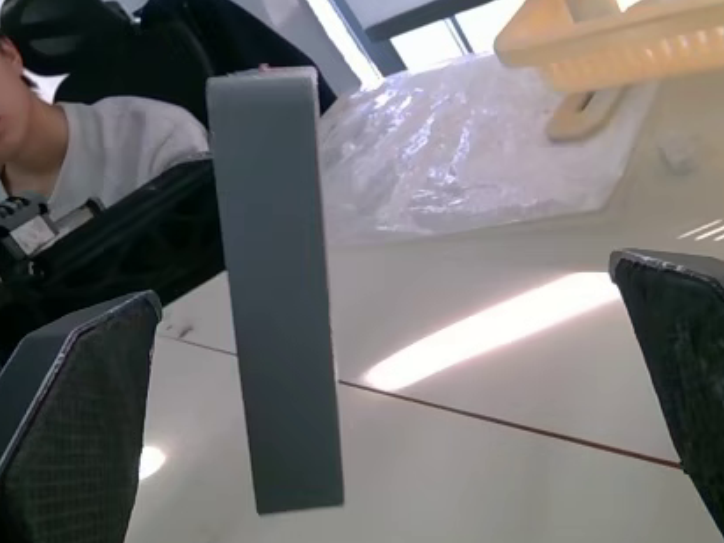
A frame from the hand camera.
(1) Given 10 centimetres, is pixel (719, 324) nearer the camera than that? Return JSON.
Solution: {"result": true}
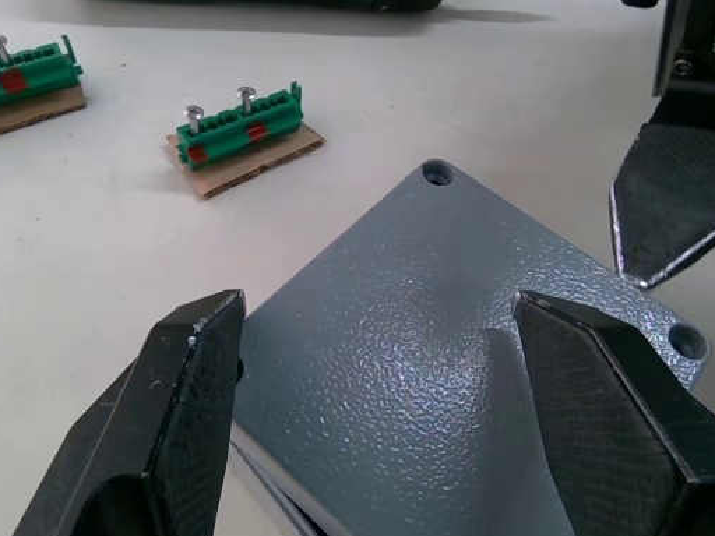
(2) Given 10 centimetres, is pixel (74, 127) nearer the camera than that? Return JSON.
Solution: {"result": false}
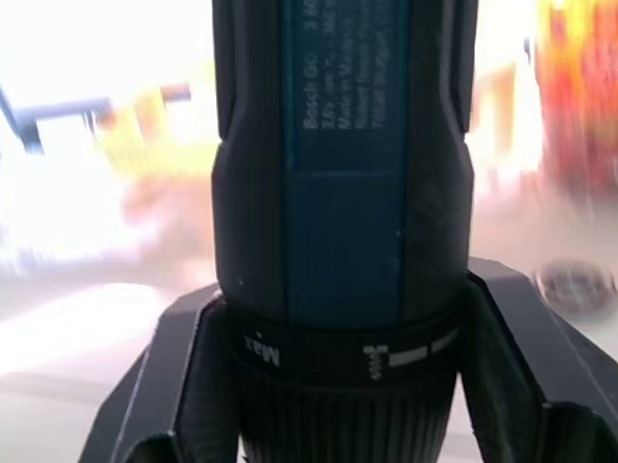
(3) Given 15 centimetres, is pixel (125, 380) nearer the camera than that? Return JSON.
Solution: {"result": true}
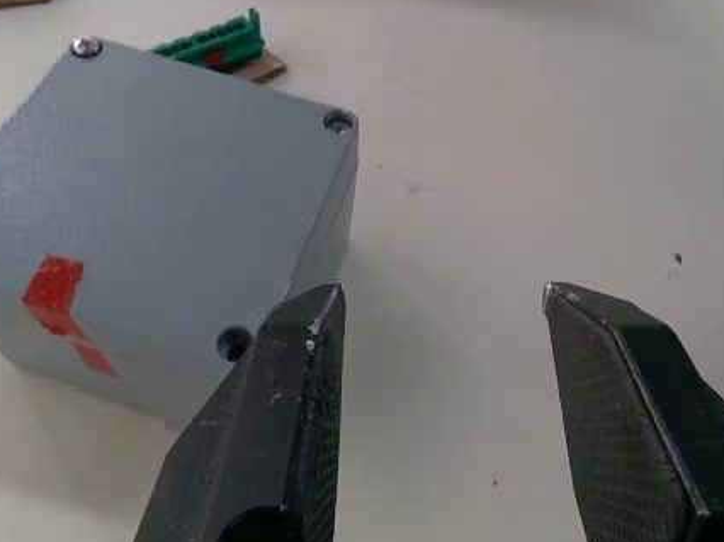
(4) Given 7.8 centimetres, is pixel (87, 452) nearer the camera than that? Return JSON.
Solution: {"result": false}
